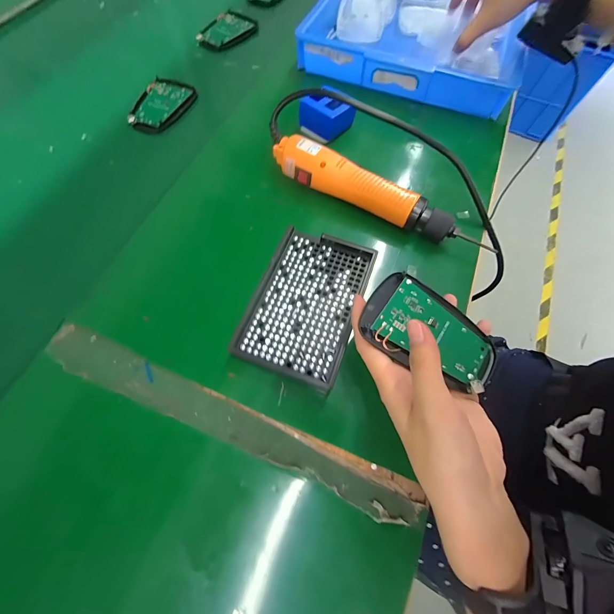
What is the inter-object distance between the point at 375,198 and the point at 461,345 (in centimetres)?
17.0

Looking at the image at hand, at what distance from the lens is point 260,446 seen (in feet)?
0.751

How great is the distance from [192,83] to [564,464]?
2.002 feet

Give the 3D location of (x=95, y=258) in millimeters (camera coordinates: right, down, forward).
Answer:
(-267, -62, 374)

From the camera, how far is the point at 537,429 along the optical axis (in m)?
0.312

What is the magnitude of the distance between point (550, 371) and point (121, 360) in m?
0.479

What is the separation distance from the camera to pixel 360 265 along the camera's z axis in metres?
0.284

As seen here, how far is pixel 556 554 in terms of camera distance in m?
0.178

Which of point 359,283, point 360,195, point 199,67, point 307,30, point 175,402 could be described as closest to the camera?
point 175,402

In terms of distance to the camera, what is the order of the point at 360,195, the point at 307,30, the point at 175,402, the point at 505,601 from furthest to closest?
1. the point at 307,30
2. the point at 360,195
3. the point at 175,402
4. the point at 505,601

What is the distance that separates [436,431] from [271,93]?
1.570ft

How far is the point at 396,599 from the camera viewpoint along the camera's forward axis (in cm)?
19.3

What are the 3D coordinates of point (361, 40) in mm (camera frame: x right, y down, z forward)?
(83, -408, 455)

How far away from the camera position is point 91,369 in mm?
252

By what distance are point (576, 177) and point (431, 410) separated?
1.759 meters

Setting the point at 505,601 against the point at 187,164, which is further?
the point at 187,164

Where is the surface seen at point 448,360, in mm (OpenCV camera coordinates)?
(99, 37, 208)

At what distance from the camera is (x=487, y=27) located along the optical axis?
1.192 ft

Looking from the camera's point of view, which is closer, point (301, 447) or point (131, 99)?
point (301, 447)

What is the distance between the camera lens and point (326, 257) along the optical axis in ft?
0.944

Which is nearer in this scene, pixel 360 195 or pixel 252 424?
pixel 252 424

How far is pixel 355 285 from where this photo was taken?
0.904ft

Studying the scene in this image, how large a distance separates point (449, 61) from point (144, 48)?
1.460 feet
